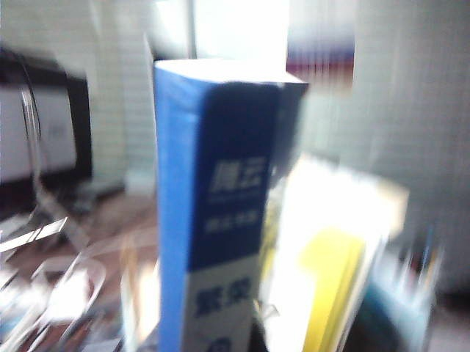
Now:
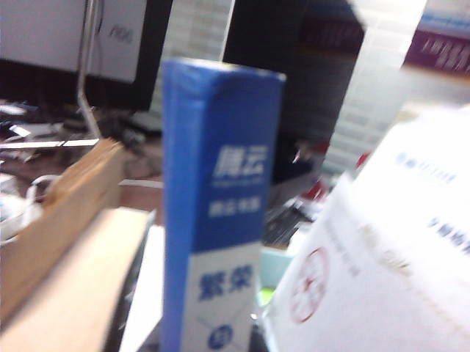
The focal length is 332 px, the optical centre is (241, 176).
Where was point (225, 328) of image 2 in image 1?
moved
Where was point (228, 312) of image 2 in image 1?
moved
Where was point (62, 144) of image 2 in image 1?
[33, 235]
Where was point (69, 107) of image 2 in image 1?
[30, 203]
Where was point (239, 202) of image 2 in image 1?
moved
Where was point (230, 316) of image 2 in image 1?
moved
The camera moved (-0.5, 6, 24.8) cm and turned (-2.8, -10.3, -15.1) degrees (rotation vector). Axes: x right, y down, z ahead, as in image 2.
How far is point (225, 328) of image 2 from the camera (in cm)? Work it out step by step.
Same point in image 1: it moved, so can't triangulate
Depth by eye ≈ 7.1 cm
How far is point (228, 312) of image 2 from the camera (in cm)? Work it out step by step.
Same point in image 1: it moved, so can't triangulate
Depth by eye ≈ 7.0 cm
